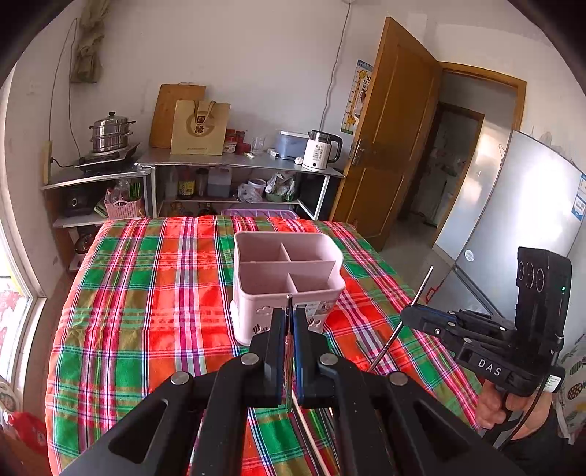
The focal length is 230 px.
How far back from the lens is the surface at column 368, row 351?
1.1 feet
please estimate depth for the surface at column 254, row 96
4.0 feet
Determine whether the surface at column 410, row 196 or the surface at column 434, row 88 is closer to the camera.
The surface at column 434, row 88
Which is at a greater distance from the camera, the surface at column 423, row 256 or the surface at column 216, row 367?
The surface at column 423, row 256
how far between the surface at column 410, row 196 and the surface at column 274, row 131
8.3 feet
Guess how far the surface at column 274, row 131 is from the lens.
4.7 feet
Let me check the distance from the surface at column 434, row 88 to the surface at column 254, row 96.
4.8 feet
Report the point-to-point distance between the surface at column 216, row 367 and the surface at column 368, row 351.
0.8 feet
